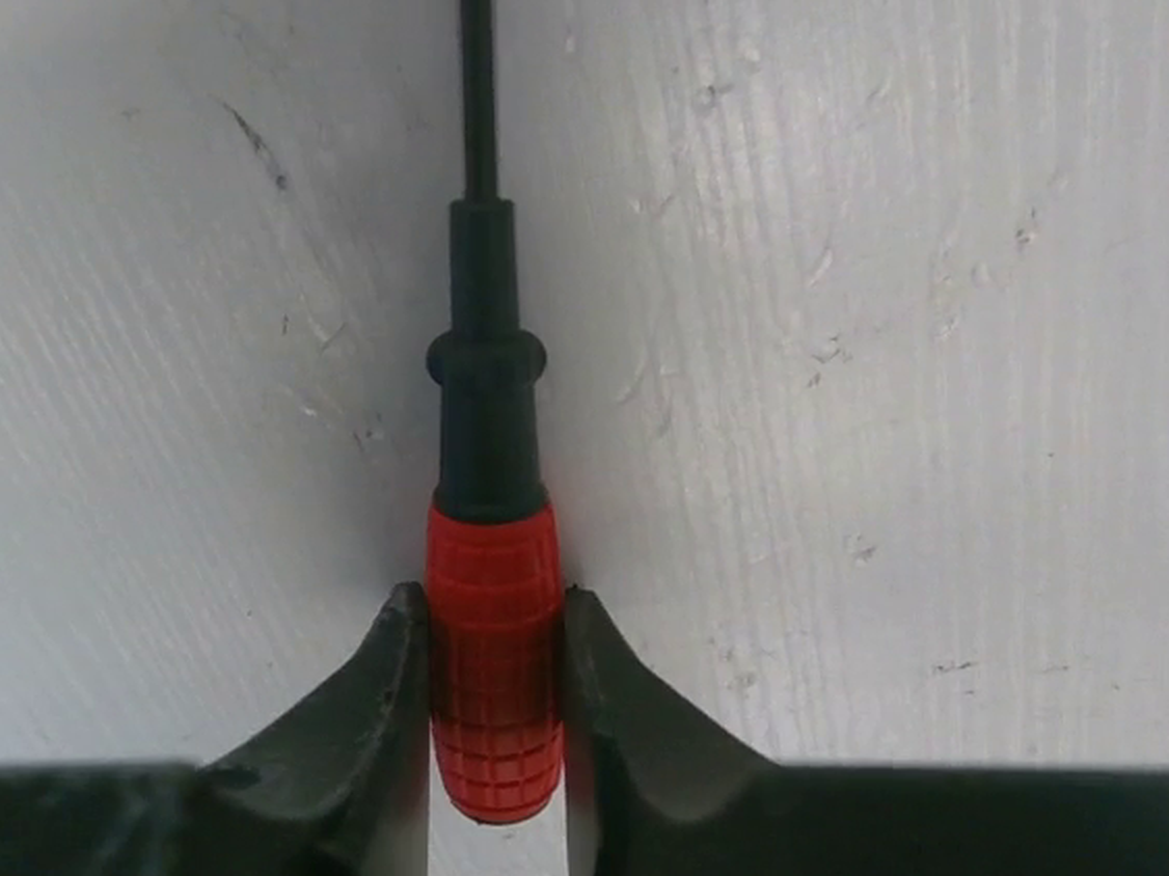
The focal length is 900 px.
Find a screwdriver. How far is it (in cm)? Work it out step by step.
Position in the image: (495, 590)
Endpoints: (494, 100), (494, 823)
Apparent size = 823 - 100 = 723 px
Real size ≈ 10.8 cm
Distance = focal length × real size / apparent size = 900 × 10.8 / 723 = 13.4 cm
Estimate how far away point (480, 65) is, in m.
0.115
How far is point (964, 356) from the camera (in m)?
0.133
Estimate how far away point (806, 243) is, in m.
0.126
